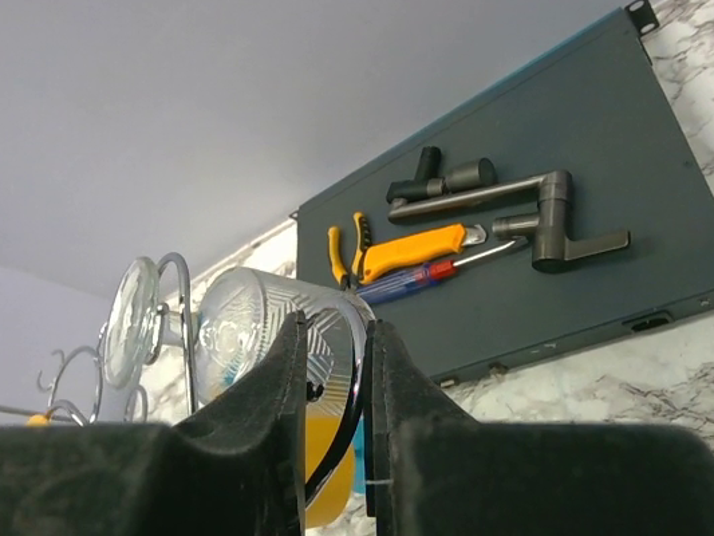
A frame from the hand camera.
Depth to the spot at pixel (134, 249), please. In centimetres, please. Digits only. 88.7
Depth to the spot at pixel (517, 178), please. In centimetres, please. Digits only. 48.3
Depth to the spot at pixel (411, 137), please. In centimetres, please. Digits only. 61.2
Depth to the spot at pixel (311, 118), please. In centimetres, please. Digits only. 63.3
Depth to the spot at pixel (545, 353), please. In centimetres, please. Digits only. 43.5
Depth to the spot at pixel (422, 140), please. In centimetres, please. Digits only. 59.5
